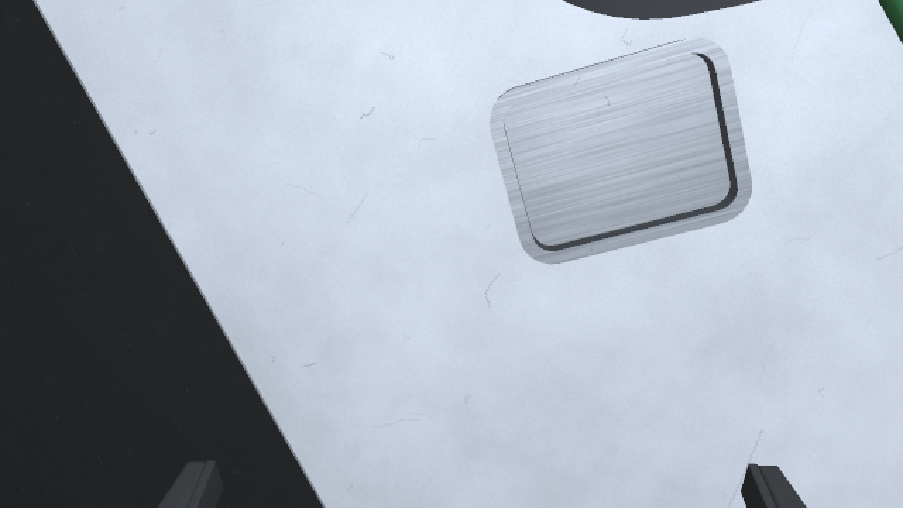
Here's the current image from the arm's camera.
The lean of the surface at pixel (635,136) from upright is 90°.
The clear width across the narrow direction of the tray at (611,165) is 5.0 centimeters.
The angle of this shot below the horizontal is 75°.
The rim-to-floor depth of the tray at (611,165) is 0.8 centimeters.
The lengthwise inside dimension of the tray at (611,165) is 6.6 centimeters.
